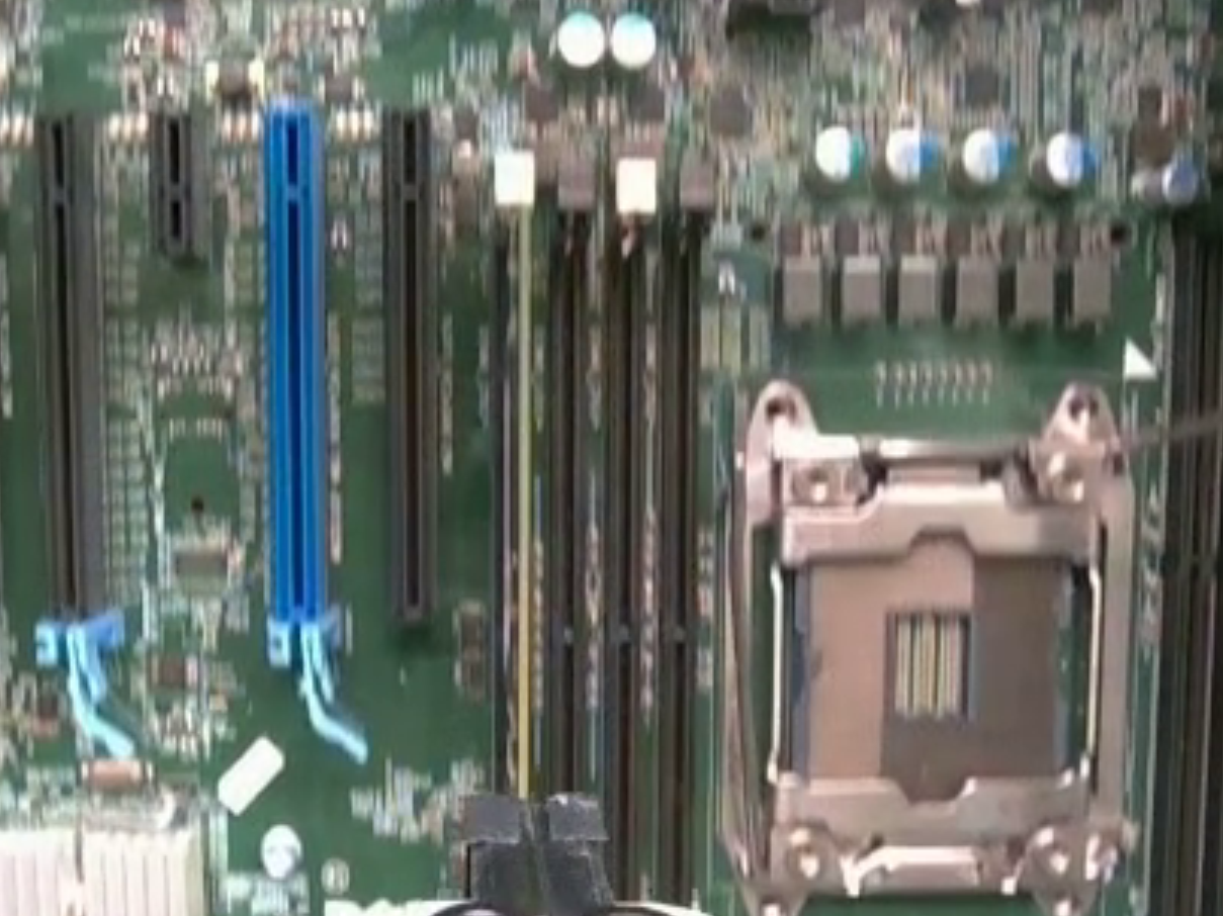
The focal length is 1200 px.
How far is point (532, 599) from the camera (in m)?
0.221
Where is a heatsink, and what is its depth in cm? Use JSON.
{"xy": [62, 908], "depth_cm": 21.9}
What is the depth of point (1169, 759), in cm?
22.5
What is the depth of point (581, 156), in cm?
21.4
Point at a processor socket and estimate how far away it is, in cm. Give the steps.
Pixel: (927, 605)
Edges: (924, 443), (928, 891)
Size in the image = √((928 − 924)² + (891 − 443)²) = 448 px
Actual size ≈ 8.4 cm
Distance = focal length × actual size ÷ size in the image = 1200 × 8.4 ÷ 448 = 22.5 cm
